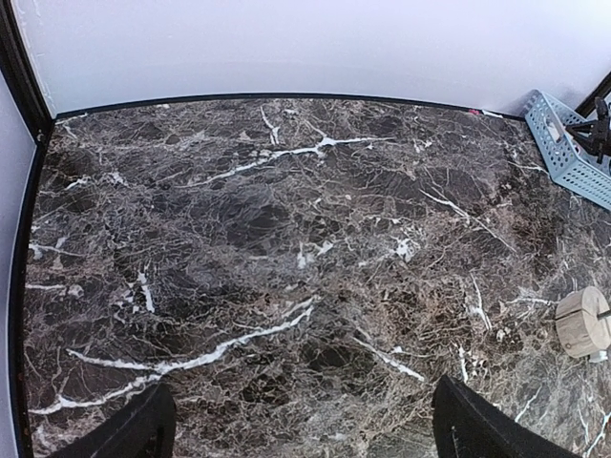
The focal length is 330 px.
the surface at (211, 13) camera distance: 32 cm
range to the surface at (308, 351): 27 cm
the basket camera range: 48 cm
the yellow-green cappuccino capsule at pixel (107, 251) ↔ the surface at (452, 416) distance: No yellow-green cappuccino capsule in view
